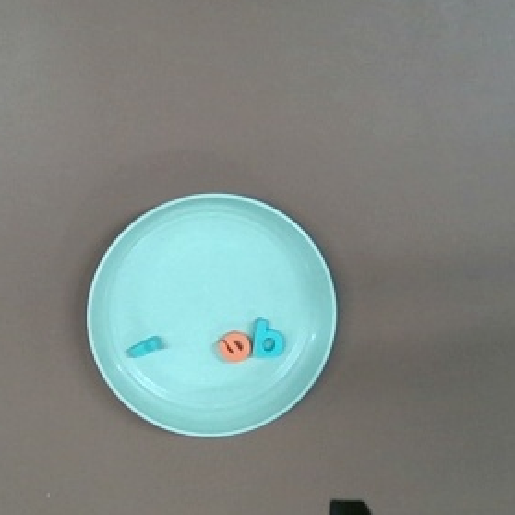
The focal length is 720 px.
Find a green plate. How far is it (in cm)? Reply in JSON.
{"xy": [205, 255], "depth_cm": 58.3}
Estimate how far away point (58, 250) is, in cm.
58.2
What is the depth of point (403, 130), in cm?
57.6
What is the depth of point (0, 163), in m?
0.569
